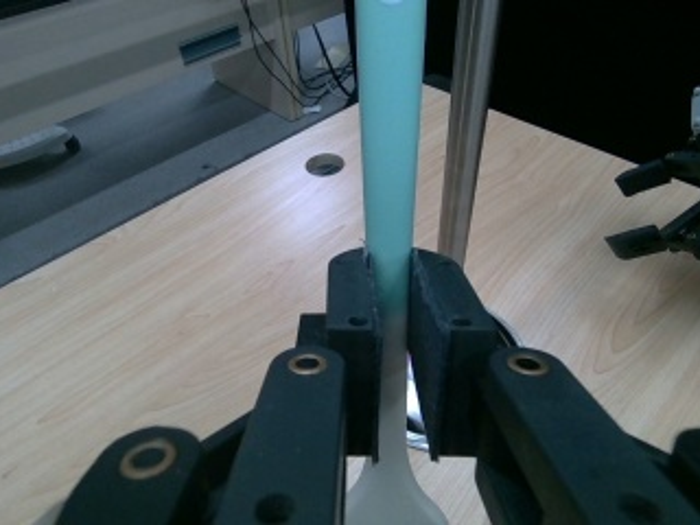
depth diff the surface at <57, 92> - the surface at <445, 429> = 115.7 centimeters
depth at the surface at <270, 138> = 173.9 centimeters
depth to the surface at <543, 488> = 5.5 centimeters
the surface at <296, 73> distance from lens = 173.2 centimeters
the surface at <523, 127> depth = 62.8 centimeters
the surface at <270, 138> distance from the surface at <543, 488> = 178.0 centimeters
real distance the surface at <57, 92> to the surface at <445, 429> = 148.2 centimeters
